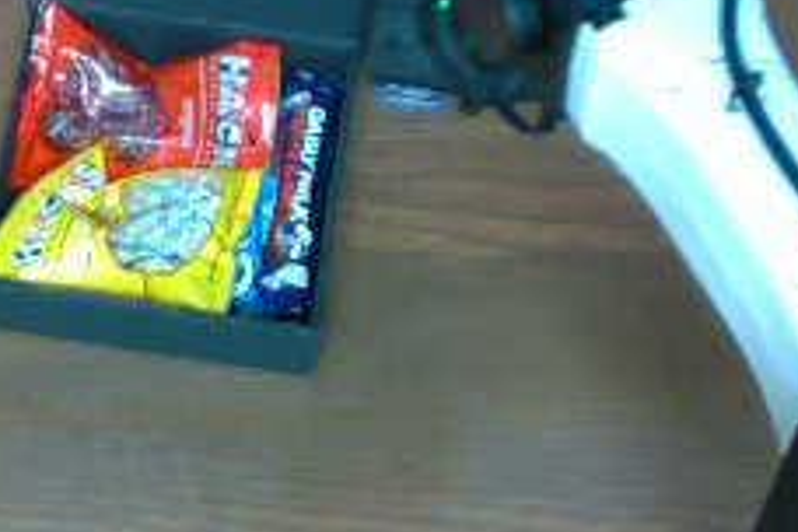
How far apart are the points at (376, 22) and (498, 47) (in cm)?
15.2
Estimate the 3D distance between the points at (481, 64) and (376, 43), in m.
0.06
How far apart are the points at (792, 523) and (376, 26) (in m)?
0.35
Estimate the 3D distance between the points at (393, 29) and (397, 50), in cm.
1.0
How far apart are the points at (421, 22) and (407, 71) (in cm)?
2.4
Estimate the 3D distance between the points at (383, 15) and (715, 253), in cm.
26.7
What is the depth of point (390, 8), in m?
0.76
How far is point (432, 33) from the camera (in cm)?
74.4
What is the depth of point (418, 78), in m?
0.77
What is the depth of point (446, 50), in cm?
73.6
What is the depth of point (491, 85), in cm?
77.2
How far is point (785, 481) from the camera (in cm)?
49.0
